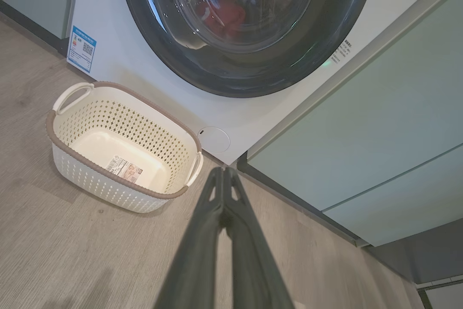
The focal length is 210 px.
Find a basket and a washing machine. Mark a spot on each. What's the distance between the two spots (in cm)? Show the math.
Basket: at (128, 153), depth ≈ 59.8 cm
Washing machine: at (227, 59), depth ≈ 51.0 cm
Gap across the image ≈ 36.5 cm
Depth gap = 59.8 - 51.0 = 8.8 cm
Straight-line distance = sqrt(gap across the image^2 + depth gap^2) = sqrt(36.5^2 + 8.8^2) = 37.5 cm
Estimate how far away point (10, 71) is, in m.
0.54
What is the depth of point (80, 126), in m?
0.52
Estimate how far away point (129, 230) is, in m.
0.49
